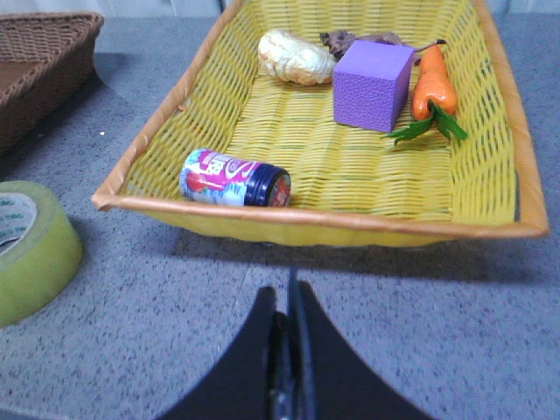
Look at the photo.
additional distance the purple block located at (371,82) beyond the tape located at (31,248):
9.6 cm.
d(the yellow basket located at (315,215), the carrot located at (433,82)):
22.2 cm.
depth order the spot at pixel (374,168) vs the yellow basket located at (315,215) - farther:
The spot at pixel (374,168).
